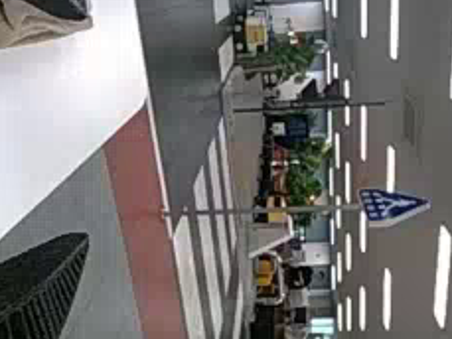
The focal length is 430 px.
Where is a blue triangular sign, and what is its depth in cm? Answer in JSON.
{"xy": [391, 207], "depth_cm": 309.3}
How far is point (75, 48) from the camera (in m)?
0.444
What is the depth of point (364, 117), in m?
8.906
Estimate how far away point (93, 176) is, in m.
2.261
